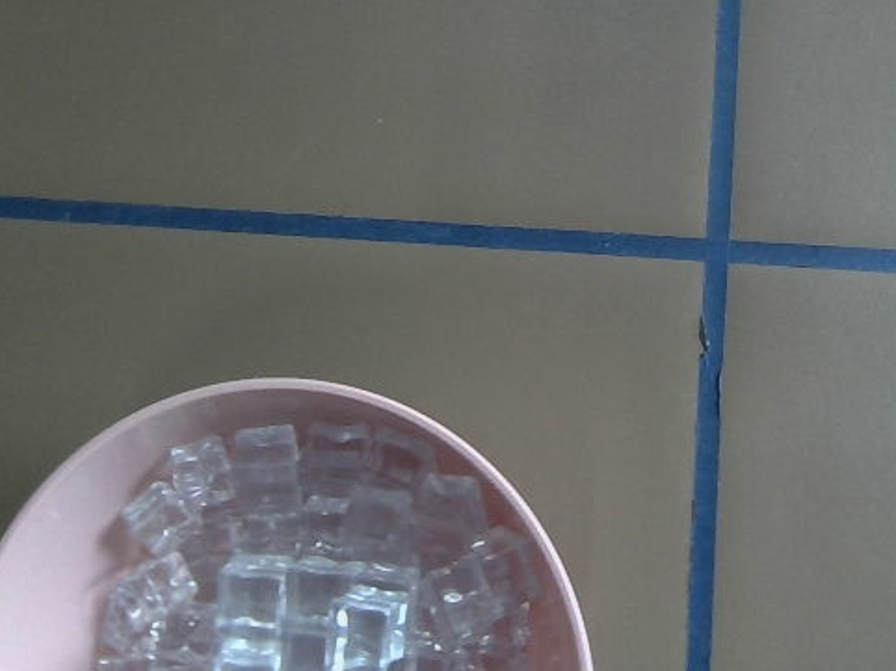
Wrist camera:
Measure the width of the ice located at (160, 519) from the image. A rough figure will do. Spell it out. Twenty-three millimetres
